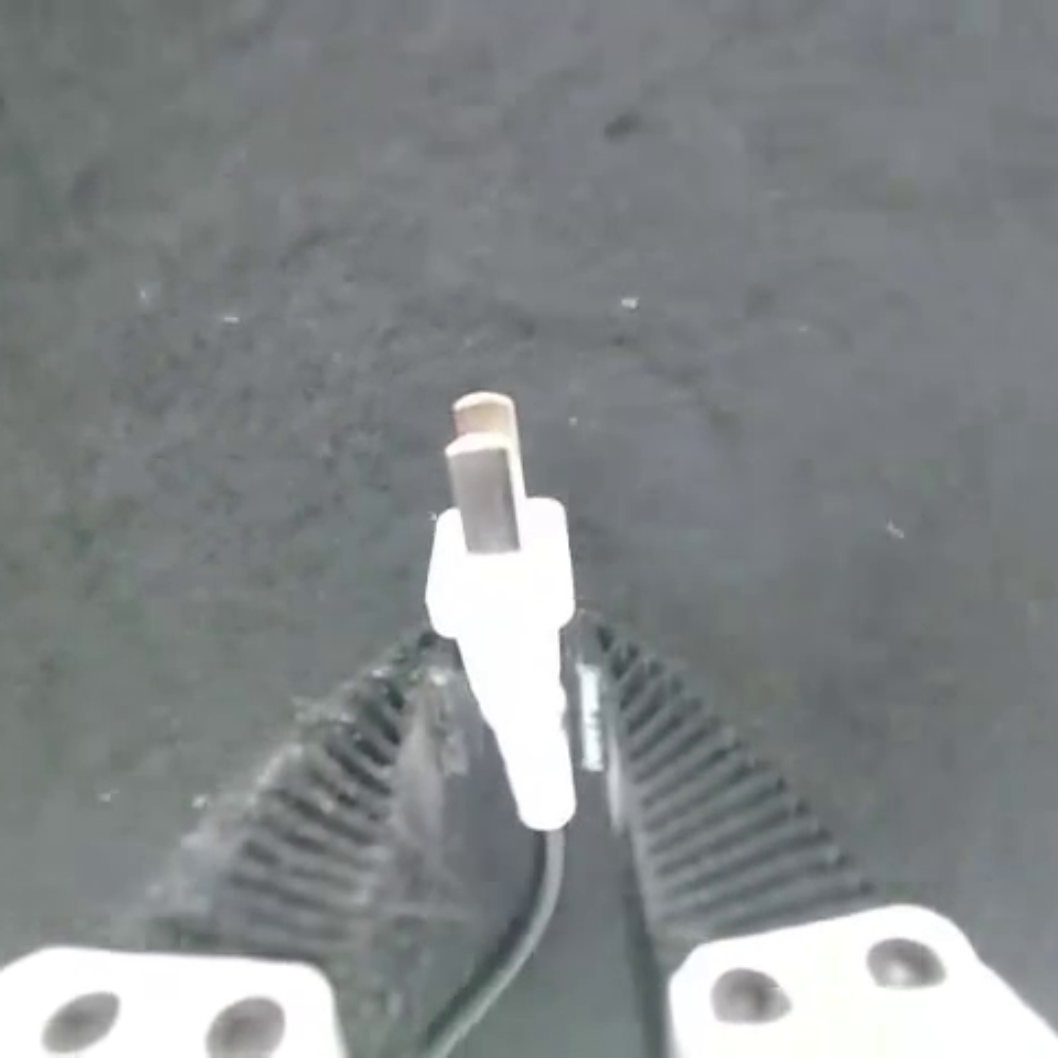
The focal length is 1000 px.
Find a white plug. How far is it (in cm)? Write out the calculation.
Location: (499, 571)
Opposite edges: (428, 611), (574, 611)
Apparent size = 574 - 428 = 146 px
Real size ≈ 1.8 cm
Depth = focal length * real size / apparent size = 1000 * 1.8 / 146 = 12.3 cm
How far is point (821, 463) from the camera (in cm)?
16.2
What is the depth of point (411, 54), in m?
0.135
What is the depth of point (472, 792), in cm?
15.3
